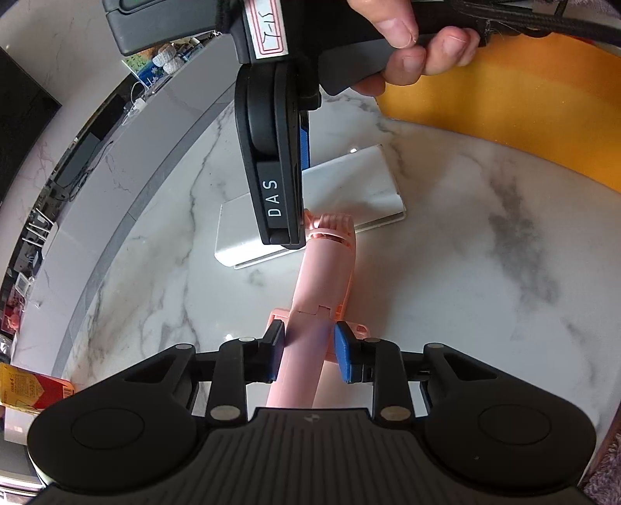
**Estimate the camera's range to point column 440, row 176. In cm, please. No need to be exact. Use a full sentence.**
The distance between the lens and point column 440, row 176 is 21 cm.

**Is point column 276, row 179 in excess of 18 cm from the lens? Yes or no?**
No

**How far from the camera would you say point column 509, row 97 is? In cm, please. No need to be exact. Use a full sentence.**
Relative to the camera, point column 509, row 97 sits at a depth of 15 cm.

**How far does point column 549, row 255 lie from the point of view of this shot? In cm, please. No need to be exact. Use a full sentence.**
Relative to the camera, point column 549, row 255 sits at a depth of 15 cm.

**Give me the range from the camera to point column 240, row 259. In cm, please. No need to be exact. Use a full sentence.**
From the lens, point column 240, row 259 is about 24 cm away.

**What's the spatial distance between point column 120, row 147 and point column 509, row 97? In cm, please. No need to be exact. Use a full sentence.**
Point column 509, row 97 lies at a distance from point column 120, row 147 of about 156 cm.

